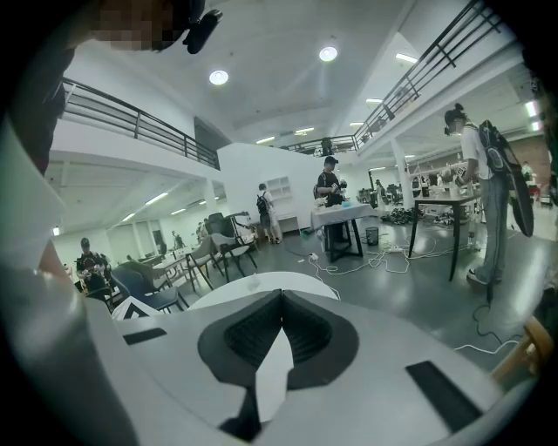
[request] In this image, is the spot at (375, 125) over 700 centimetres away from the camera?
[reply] nope
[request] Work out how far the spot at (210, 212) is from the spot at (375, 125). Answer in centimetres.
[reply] roughly 708.0 centimetres
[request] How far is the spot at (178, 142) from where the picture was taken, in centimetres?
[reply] roughly 270.9 centimetres
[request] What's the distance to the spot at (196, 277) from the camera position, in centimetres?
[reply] roughly 237.9 centimetres
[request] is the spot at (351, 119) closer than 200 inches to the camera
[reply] nope
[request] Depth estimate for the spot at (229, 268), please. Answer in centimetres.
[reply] roughly 256.0 centimetres
